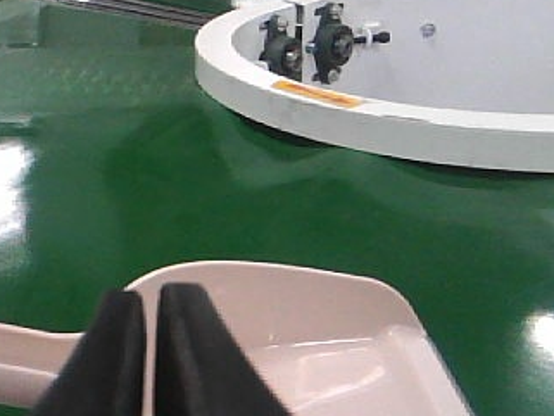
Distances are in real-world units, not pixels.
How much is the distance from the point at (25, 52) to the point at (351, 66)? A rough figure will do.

Approximately 17 in.

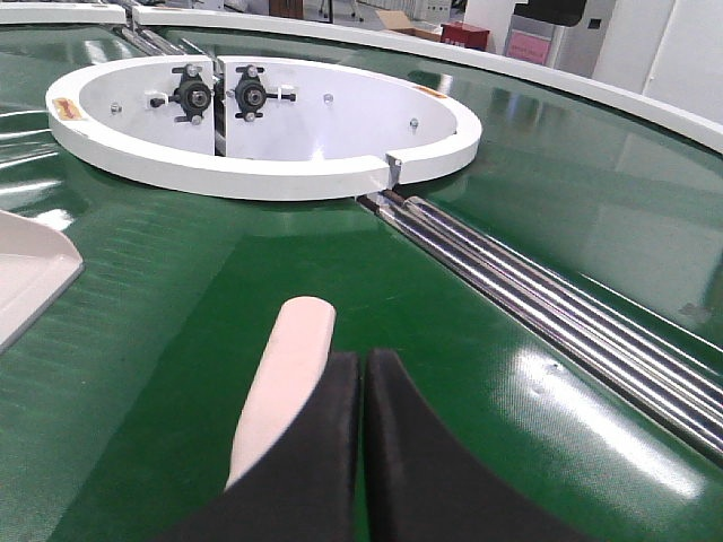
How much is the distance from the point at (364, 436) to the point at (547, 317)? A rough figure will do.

Approximately 13 in.

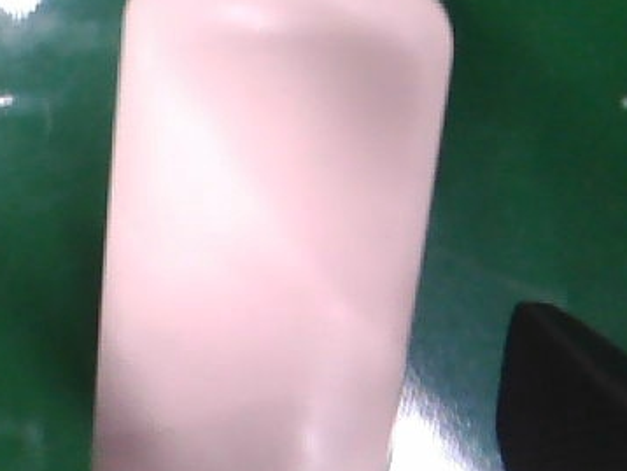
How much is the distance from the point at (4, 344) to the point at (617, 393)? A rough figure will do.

Approximately 5 in.

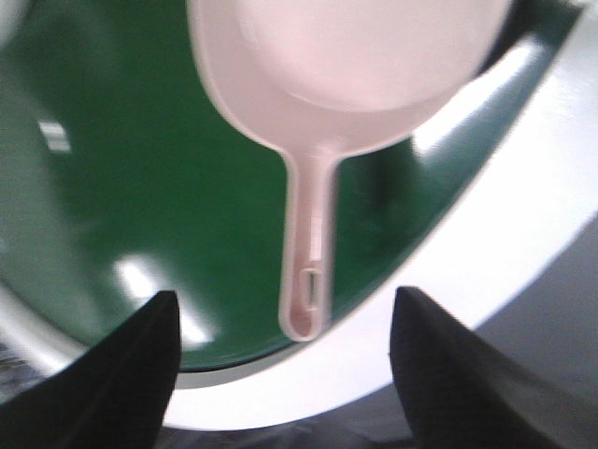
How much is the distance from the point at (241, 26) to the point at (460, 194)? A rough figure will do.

Approximately 8 in.

